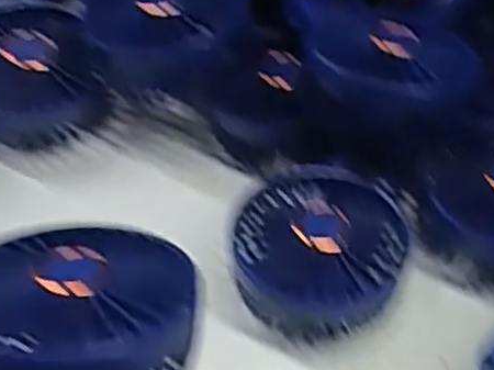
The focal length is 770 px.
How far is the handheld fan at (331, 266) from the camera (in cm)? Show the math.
Endpoints: (231, 255), (409, 255)
Actual size ≈ 8.8 cm
Size in the image = 409 - 231 = 178 px
Depth = focal length * actual size / size in the image = 770 * 8.8 / 178 = 38.1 cm
